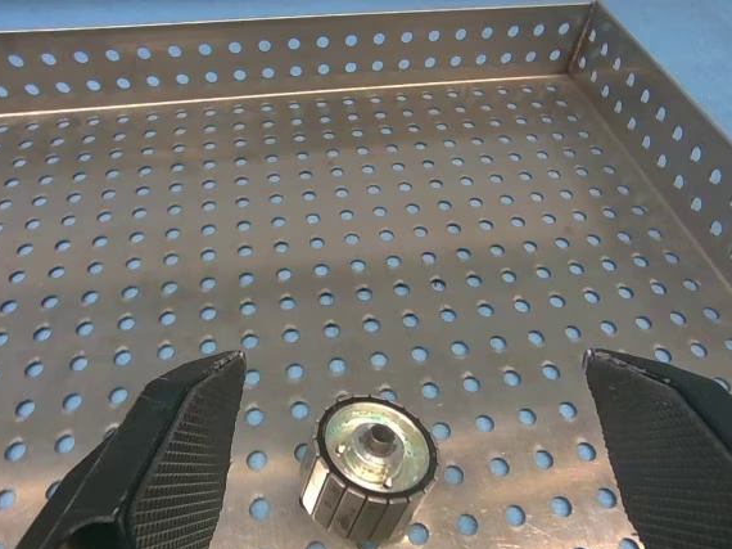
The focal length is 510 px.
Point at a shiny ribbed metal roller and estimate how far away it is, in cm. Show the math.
Pixel: (369, 463)
Opposite edges: (336, 531), (398, 406)
Size in the image = √((398 − 336)² + (531 − 406)²) = 140 px
Actual size ≈ 4.6 cm
Distance = focal length × actual size ÷ size in the image = 510 × 4.6 ÷ 140 = 16.8 cm
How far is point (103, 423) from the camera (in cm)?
18.3
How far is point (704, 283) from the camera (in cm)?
23.7
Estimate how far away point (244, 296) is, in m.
0.22
